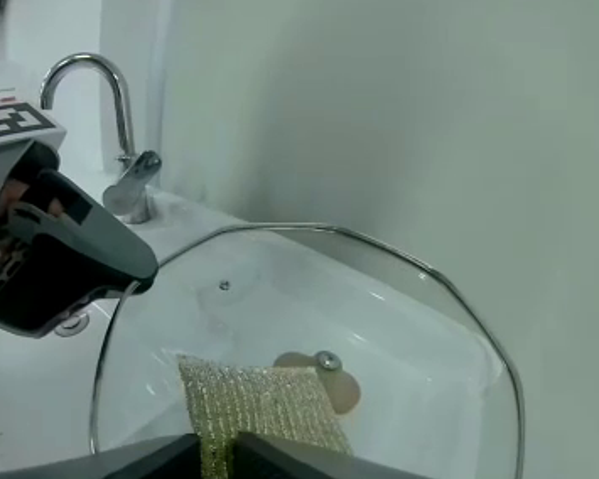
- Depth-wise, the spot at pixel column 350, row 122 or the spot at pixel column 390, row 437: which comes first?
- The spot at pixel column 390, row 437 is in front.
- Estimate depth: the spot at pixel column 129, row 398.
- Its depth is about 204 mm.
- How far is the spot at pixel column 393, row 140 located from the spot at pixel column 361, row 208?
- I get 101 mm.
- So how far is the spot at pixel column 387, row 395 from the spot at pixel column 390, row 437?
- About 39 mm, straight-line.
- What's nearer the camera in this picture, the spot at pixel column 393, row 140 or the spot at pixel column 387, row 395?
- the spot at pixel column 387, row 395
